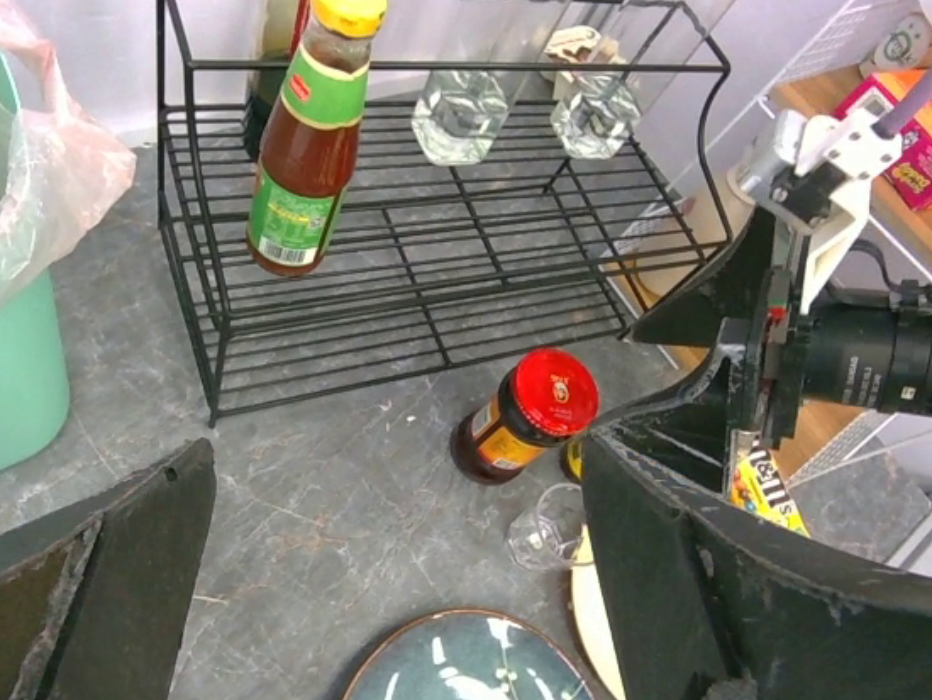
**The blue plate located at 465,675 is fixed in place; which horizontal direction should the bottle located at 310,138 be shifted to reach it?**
right

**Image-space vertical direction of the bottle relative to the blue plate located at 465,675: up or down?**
up

